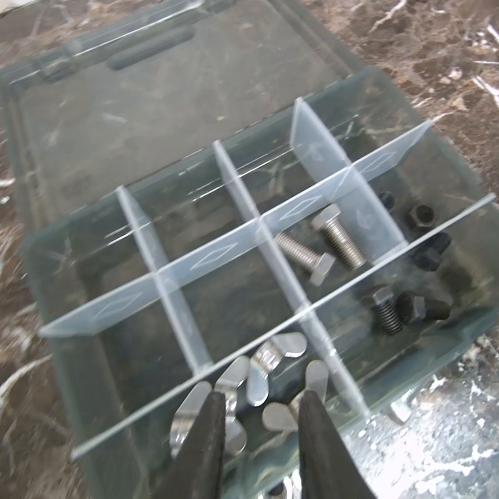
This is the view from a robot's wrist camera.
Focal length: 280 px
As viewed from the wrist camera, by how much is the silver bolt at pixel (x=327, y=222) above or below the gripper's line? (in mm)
4 up
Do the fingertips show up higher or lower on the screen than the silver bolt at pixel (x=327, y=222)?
Lower.
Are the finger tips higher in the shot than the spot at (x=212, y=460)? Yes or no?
Yes.
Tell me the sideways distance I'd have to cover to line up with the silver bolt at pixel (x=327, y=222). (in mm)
54 right
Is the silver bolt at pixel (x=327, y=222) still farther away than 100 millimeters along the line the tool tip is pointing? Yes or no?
Yes.
